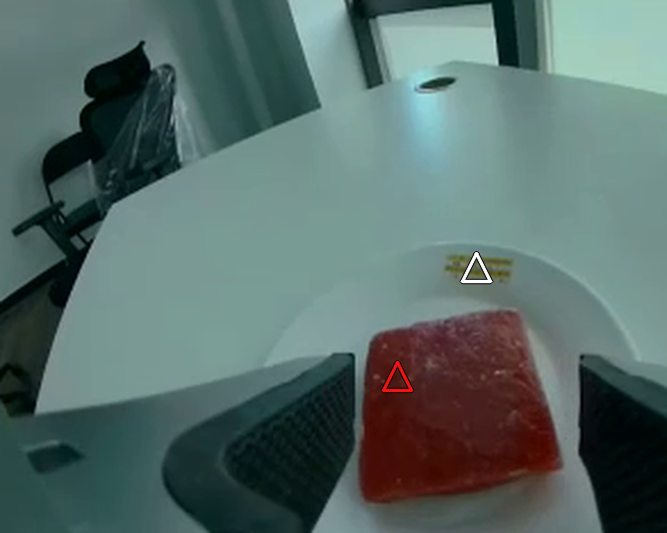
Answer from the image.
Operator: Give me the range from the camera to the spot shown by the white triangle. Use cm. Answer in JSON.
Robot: {"estimate_cm": 15.8}
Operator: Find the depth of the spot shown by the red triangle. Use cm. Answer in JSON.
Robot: {"estimate_cm": 12.8}
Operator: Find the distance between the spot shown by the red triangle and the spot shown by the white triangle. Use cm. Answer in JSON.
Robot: {"estimate_cm": 6.8}
